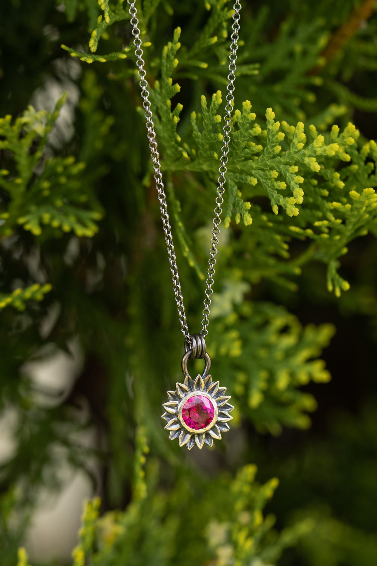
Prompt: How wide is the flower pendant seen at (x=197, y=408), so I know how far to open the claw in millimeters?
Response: ~14 mm

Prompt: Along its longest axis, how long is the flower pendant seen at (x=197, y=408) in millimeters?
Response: ~21 mm

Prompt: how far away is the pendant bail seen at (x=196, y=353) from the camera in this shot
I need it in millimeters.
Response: ~146 mm

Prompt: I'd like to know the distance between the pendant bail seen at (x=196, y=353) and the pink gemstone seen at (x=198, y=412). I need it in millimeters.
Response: ~13 mm

